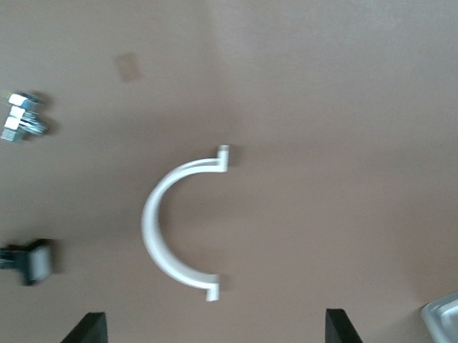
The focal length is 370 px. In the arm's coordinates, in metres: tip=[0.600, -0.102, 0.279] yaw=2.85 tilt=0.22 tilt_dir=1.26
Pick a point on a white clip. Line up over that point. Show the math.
White clip: pixel (152, 222)
Spot straight below the gripper: (233, 156)
Gap right in the image ~ -0.099 m
Gap up in the image ~ -0.077 m
Image right, in the arm's axes = (cos(yaw), sin(yaw)) = (cos(2.85), sin(2.85)) = (-0.958, 0.287)
Image up, in the arm's axes = (-sin(yaw), cos(yaw)) = (-0.287, -0.958)
Move = gap right * image right + gap up * image up = -0.099 * (-0.958, 0.287) + (-0.077) * (-0.287, -0.958) = (0.117, 0.045) m
Target = tip + move = (0.600, -0.102) + (0.117, 0.045) = (0.717, -0.057) m
Distance to move = sqrt(0.117**2 + 0.045**2) = 0.125 m
Lined up already (within 0.02 m)? 0.125 >= 0.02, so no
